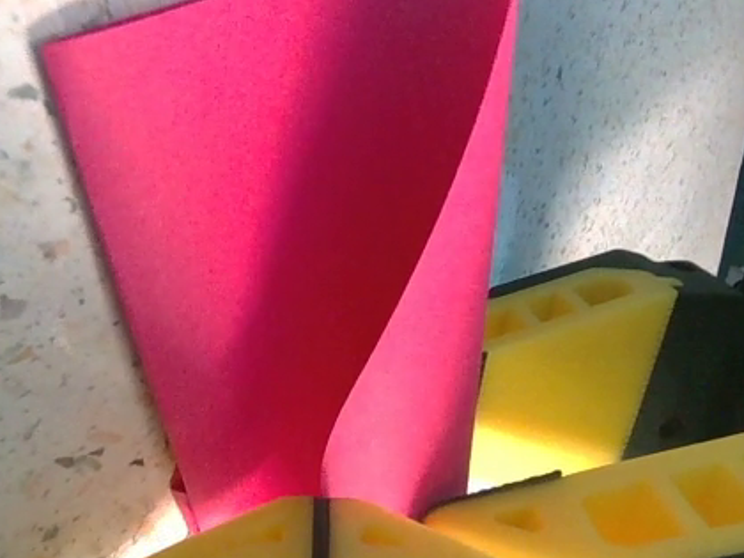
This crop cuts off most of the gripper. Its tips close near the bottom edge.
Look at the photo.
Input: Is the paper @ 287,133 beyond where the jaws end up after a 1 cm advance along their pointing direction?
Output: Yes.
